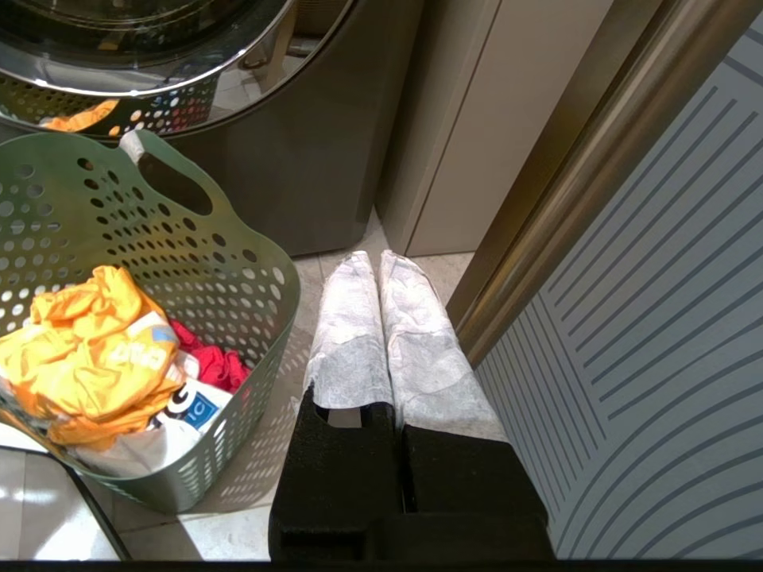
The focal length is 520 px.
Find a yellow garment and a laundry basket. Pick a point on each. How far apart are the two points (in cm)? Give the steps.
Yellow garment: at (86, 364), depth ~ 63.2 cm
Laundry basket: at (50, 211), depth ~ 64.3 cm
Offset across the image ~ 19.6 cm
Depth offset = 64.3 - 63.2 = 1.1 cm
Distance = sqrt(offset across the image**2 + depth offset**2) = sqrt(19.6**2 + 1.1**2) = 19.6 cm
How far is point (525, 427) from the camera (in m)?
0.400
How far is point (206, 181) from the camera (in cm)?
50.5
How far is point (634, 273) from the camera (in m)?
0.278
